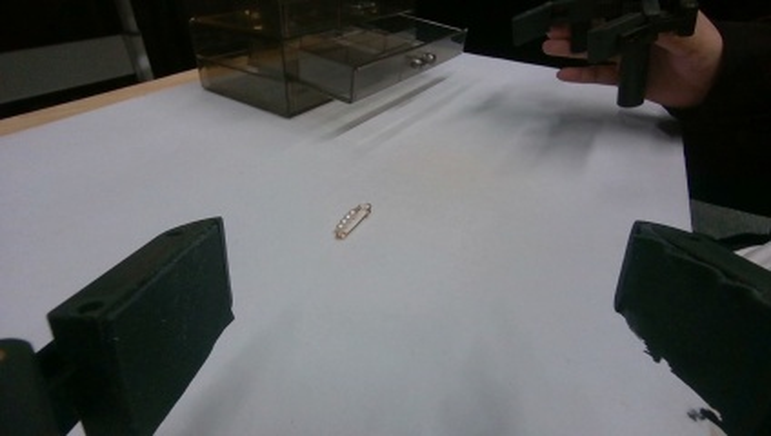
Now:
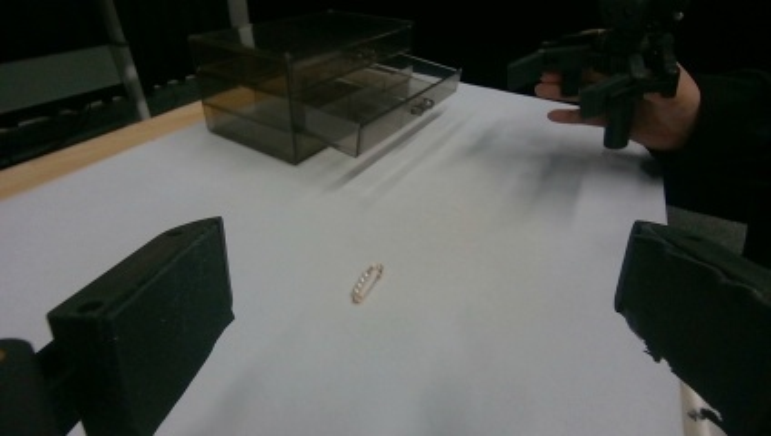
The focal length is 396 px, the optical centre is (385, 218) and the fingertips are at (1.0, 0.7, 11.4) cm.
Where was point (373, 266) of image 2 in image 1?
[361, 205]
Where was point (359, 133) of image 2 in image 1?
[352, 75]
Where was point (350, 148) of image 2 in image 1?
[343, 91]
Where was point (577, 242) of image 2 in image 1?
[586, 192]
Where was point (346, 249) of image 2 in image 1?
[334, 191]
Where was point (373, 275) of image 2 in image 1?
[360, 214]
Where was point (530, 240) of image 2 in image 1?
[534, 188]
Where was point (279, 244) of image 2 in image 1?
[263, 185]
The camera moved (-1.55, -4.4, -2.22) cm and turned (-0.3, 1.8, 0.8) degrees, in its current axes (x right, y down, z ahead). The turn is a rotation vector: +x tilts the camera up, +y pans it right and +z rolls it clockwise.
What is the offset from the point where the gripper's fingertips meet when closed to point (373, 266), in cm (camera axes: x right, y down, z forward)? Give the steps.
Same point in image 1: (361, 205)
Lens distortion: small
With the camera's turn undone = (361, 205) rotated by (0.3, -1.8, -0.8) degrees = (348, 203)
Parallax in y = 203 - 266 = -63 px
Pixels from centre = 203 - 218 = -15 px
Depth = (focal length * move down - pixels from centre * move ahead) / parallax = (396 * (-4.4) - (-15) * (-2.22)) / (-63) = (-1742.4 - 33.3) / (-63) = -1775.7 / (-63) = 28.2 cm
Right of the camera = (x - centre x) * depth / focal length = (373 - 385) * 28.2 / 396 = -0.9 cm
Down from the camera = (y - centre y) * depth / focal length = (266 - 218) * 28.2 / 396 = 3.4 cm
From the fingertips = (right, down, depth) - fingertips = (-0.9, 3.4, 28.2) - (1.0, 0.7, 11.4) = (-1.9, 2.7, 16.8) cm
Between the fingers? no
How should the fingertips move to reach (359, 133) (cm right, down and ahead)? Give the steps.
Same point in image 1: (352, 75)
Lens distortion: small
With the camera's turn undone = (352, 75) rotated by (0.3, -1.8, -0.8) degrees = (337, 73)
Parallax in y = 73 - 133 = -60 px
Pixels from centre = 73 - 218 = -145 px
Depth = (focal length * move down - pixels from centre * move ahead) / parallax = (396 * (-4.4) - (-145) * (-2.22)) / (-60) = (-1742.4 - 321.9) / (-60) = -2064.3 / (-60) = 34.4 cm
Right of the camera = (x - centre x) * depth / focal length = (359 - 385) * 34.4 / 396 = -2.3 cm
Down from the camera = (y - centre y) * depth / focal length = (133 - 218) * 34.4 / 396 = -7.4 cm
From the fingertips = (right, down, depth) - fingertips = (-2.3, -7.4, 34.4) - (1.0, 0.7, 11.4) = (-3.3, -8.1, 23.0) cm
Between the fingers? no
